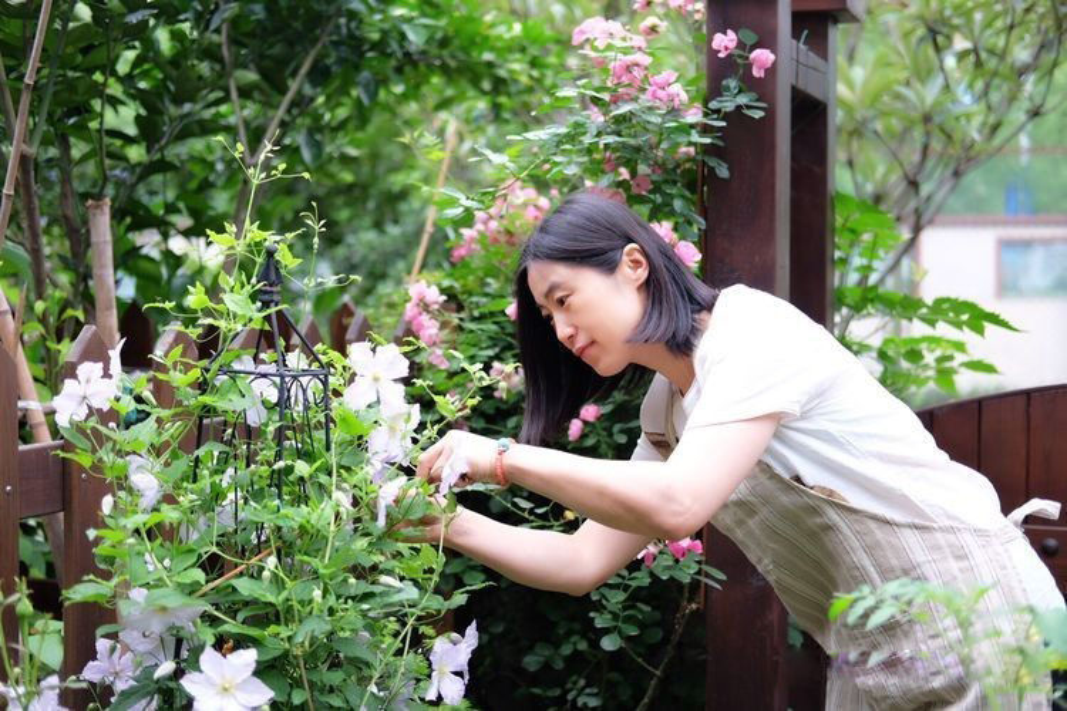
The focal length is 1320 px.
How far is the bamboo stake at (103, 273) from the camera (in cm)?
236.5
